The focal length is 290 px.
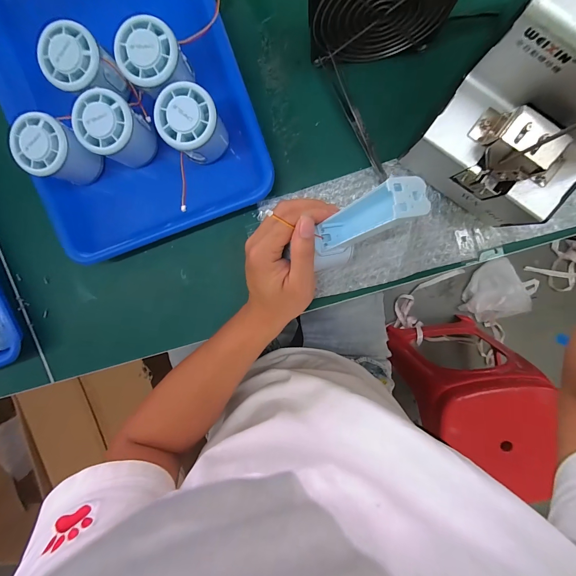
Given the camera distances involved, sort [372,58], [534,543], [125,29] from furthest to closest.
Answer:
[372,58] > [125,29] > [534,543]

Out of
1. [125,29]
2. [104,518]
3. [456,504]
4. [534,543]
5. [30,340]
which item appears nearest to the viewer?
[534,543]

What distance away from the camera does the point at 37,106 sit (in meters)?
0.335

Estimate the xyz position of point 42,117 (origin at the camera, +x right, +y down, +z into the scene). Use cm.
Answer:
(-23.6, -16.3, 28.3)

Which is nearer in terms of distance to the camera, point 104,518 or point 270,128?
point 104,518

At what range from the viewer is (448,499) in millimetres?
210

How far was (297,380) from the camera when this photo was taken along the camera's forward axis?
0.355m

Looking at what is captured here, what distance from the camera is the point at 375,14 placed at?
246 mm

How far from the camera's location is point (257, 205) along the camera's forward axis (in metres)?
0.336

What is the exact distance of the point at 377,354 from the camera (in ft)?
1.660

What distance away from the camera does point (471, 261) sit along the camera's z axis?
1.063 ft

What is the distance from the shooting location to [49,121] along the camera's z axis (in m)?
0.284

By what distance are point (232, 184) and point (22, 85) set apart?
0.260 meters

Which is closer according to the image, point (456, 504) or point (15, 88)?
point (456, 504)

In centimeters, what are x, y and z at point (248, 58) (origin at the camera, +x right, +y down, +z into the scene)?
(-4.2, -24.5, 31.5)

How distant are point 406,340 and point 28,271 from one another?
3.030ft

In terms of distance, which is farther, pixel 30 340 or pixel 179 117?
pixel 30 340

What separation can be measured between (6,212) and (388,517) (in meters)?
0.530

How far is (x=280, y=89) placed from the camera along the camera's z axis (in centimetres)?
31.8

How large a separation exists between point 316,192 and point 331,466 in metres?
0.268

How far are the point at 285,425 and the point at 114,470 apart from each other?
0.550 feet

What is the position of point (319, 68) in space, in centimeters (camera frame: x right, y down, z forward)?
(3.3, -22.9, 30.8)

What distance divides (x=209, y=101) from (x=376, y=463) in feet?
1.153
